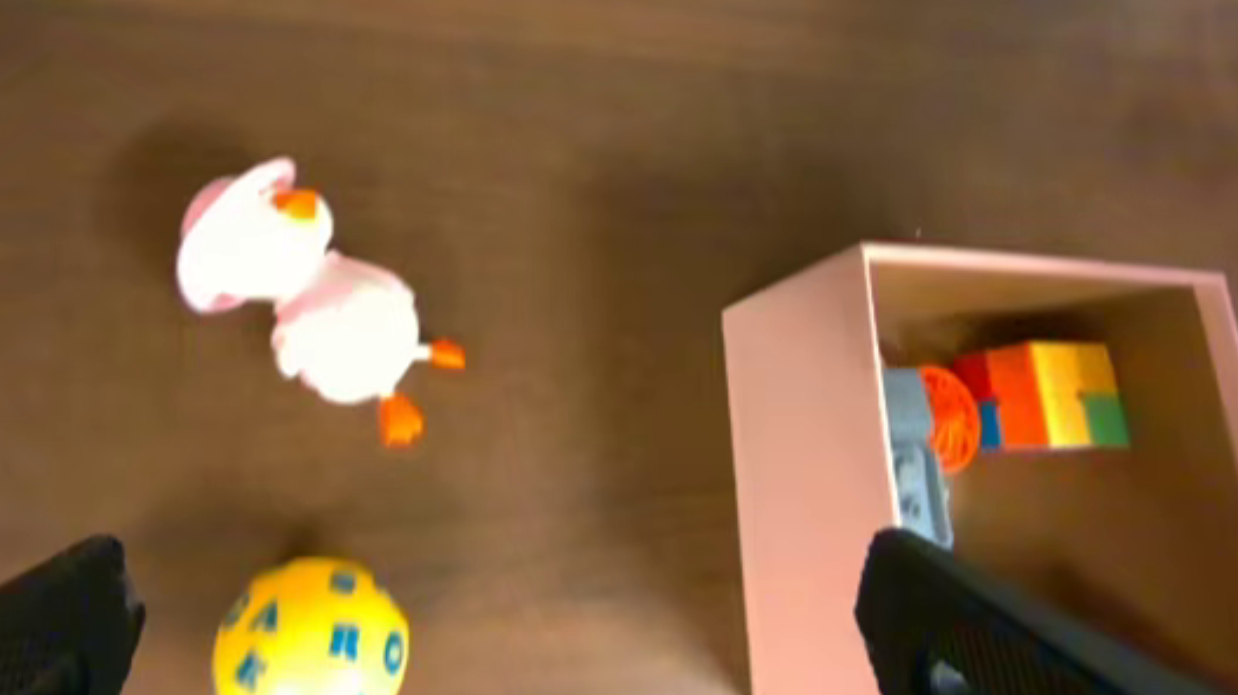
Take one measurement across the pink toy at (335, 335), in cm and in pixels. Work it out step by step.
Real size ≈ 13.1 cm
Opposite edges: (201, 190), (421, 428)
Size in pixels = √((421 - 201)² + (428 - 190)²) = 324 px
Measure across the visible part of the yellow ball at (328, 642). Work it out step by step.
Real size ≈ 6.4 cm
Opposite edges: (217, 642), (407, 642)
Size in pixels = 407 - 217 = 190 px
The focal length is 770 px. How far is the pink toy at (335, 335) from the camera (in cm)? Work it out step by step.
Distance from the camera = focal length × real size / size in pixels = 770 × 13.1 / 324 = 31.1 cm
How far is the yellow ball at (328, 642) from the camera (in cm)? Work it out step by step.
Distance from the camera = focal length × real size / size in pixels = 770 × 6.4 / 190 = 25.9 cm
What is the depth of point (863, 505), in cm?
27.6
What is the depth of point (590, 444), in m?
0.352
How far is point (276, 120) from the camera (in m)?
0.356
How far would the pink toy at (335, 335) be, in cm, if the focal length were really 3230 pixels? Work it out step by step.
Distance from the camera = focal length × real size / size in pixels = 3230 × 13.1 / 324 = 130.6 cm
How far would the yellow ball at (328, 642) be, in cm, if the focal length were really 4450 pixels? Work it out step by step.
Distance from the camera = focal length × real size / size in pixels = 4450 × 6.4 / 190 = 149.9 cm
